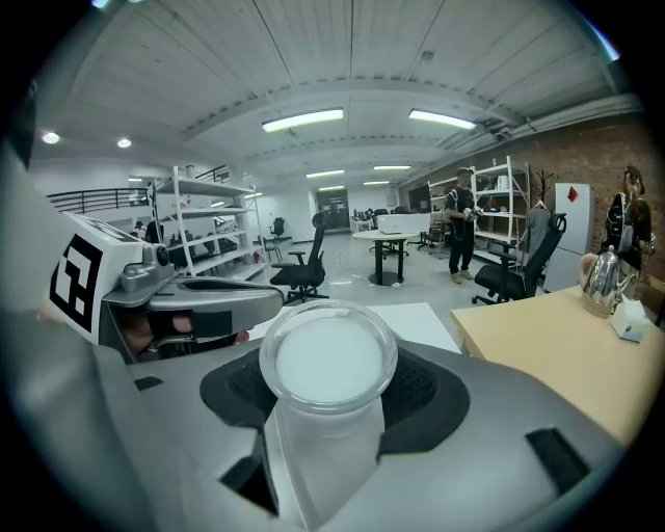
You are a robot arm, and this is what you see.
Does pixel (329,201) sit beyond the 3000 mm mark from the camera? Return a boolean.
true
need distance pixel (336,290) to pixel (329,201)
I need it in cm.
423.7
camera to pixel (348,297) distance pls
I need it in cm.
202.7
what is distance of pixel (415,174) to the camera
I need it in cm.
489.2
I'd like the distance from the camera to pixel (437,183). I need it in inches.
144.0
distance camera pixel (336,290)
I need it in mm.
2271
